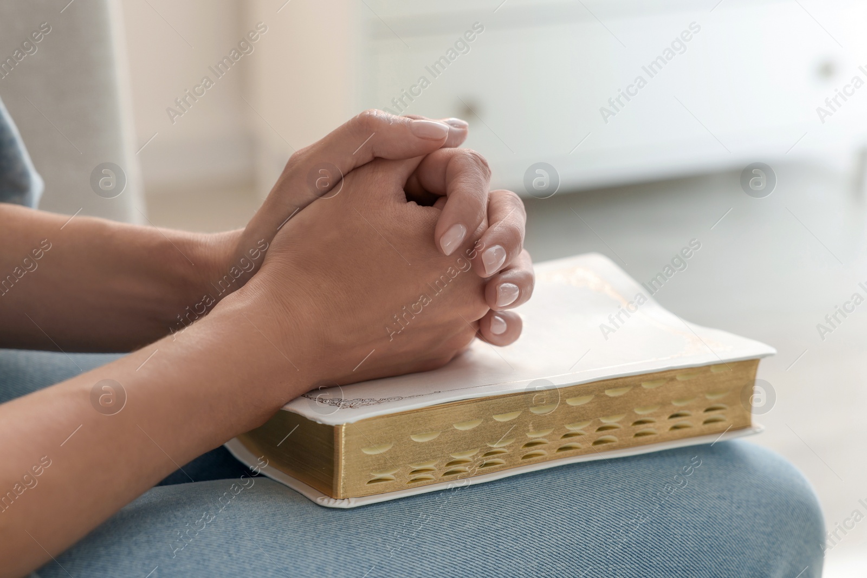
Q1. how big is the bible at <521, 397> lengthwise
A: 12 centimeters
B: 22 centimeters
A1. B: 22 centimeters

